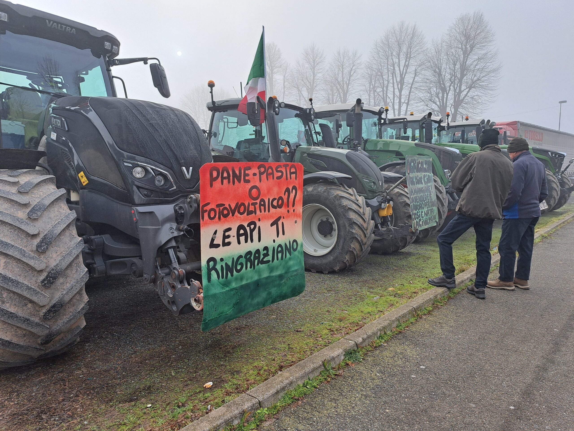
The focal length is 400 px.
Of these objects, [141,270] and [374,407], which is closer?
[374,407]

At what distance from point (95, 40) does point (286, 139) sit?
337 cm

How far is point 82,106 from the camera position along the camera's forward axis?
11.1ft

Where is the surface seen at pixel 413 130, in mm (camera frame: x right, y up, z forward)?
(4045, 2724, 12961)

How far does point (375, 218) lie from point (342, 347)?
3262mm

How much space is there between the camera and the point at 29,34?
384 centimetres

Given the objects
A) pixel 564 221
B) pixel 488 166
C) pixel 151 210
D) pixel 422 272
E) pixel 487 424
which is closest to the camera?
pixel 487 424

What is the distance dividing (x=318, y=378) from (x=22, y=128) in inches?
139

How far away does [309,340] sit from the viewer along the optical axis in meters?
3.54

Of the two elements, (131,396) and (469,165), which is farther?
(469,165)

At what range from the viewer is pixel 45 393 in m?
2.66

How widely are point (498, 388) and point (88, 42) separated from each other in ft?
16.3

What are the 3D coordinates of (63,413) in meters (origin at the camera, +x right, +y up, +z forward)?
(-1.36, -1.21, 2.47)

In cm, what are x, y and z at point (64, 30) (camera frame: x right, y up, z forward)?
(-220, 183, 400)

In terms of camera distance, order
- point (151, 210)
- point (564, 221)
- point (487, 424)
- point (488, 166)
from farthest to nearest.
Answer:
point (564, 221)
point (488, 166)
point (151, 210)
point (487, 424)

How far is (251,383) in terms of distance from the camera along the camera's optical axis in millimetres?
2803

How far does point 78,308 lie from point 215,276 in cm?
93

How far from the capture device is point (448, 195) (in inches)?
364

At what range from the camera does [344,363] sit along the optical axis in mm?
3246

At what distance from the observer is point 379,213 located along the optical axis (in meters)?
6.40

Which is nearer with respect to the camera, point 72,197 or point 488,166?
point 72,197

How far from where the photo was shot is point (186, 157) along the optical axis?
340cm

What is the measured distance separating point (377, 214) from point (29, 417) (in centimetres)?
512
